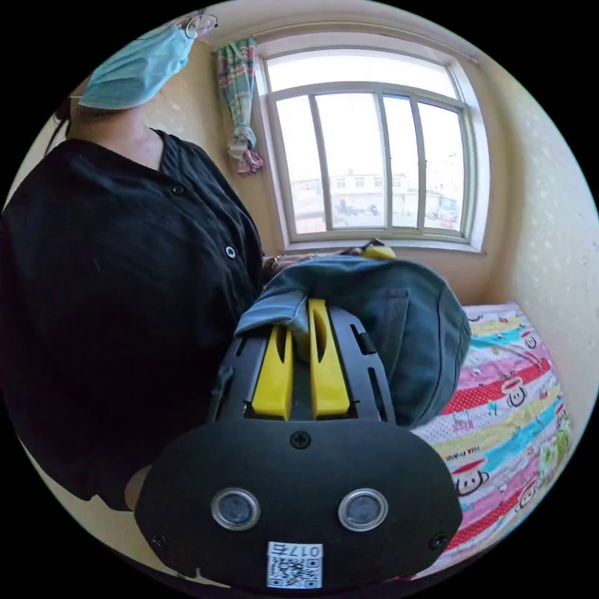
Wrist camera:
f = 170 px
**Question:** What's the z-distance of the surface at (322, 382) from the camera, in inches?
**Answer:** Roughly 2.6 in.

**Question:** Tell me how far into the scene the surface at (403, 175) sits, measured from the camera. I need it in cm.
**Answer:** Somewhere near 89.2 cm.

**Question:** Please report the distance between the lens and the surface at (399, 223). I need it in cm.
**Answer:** 110.2 cm or so.

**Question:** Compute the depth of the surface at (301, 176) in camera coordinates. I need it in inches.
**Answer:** Estimated at 41.5 in.

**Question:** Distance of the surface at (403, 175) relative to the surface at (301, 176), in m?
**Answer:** Estimated: 0.729 m.

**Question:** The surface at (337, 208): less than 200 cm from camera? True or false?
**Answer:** true

